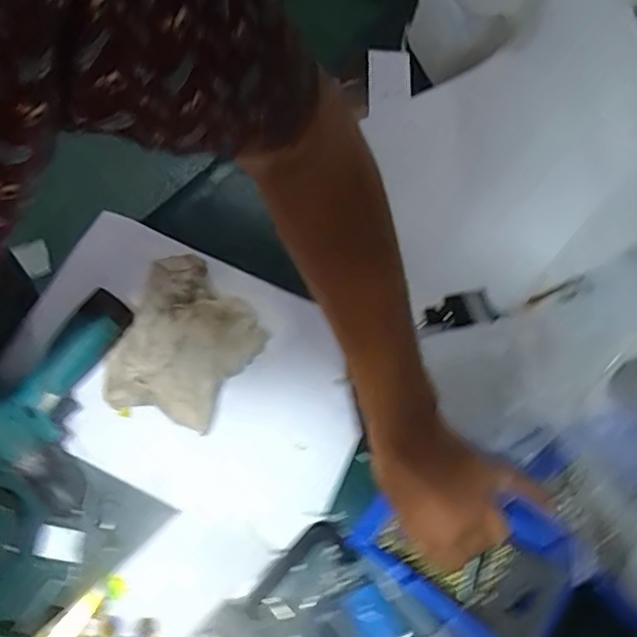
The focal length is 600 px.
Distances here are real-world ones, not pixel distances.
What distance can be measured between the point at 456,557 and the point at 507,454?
5.65 inches

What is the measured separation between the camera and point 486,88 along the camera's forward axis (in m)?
0.689

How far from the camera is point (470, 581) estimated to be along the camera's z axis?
1.951 feet

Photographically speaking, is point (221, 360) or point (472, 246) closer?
point (221, 360)

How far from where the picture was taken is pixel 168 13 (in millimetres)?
253

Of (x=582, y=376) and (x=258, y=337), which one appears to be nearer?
(x=582, y=376)

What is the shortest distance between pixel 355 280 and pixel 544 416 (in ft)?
0.863

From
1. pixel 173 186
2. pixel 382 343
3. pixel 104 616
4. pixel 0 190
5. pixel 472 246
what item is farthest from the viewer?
pixel 173 186

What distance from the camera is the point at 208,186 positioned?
0.743 m

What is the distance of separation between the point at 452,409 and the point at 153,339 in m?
0.327

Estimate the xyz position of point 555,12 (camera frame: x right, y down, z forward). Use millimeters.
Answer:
(232, -301, 605)

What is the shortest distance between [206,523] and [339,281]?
1.048 feet

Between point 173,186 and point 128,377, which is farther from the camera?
point 173,186

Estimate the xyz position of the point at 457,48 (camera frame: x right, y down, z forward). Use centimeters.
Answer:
(17.0, -33.0, 74.4)

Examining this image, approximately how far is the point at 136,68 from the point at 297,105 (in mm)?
107

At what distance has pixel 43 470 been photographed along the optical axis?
0.576m

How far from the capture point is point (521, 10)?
0.629m

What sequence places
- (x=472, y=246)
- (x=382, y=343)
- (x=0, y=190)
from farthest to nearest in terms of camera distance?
1. (x=472, y=246)
2. (x=382, y=343)
3. (x=0, y=190)

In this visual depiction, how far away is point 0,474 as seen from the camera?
23.85 inches

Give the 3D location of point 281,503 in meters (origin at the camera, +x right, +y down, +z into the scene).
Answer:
(-0.040, 0.194, 0.624)

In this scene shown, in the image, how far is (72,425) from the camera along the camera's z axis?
2.072 feet

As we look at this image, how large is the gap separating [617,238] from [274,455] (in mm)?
414

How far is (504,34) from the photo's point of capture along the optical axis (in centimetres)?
65.4
